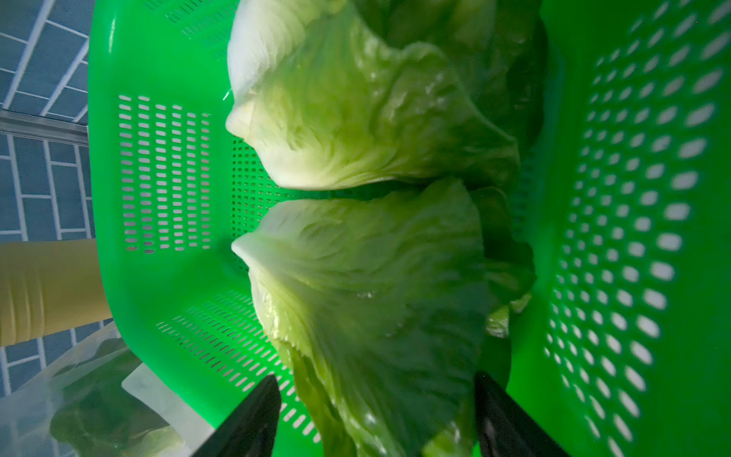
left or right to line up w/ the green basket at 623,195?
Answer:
right
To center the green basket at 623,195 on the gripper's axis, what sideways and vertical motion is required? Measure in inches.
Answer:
3.7in right; 2.3in up
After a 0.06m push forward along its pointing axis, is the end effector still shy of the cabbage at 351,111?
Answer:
no
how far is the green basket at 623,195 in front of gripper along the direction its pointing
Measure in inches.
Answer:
around 1.1in
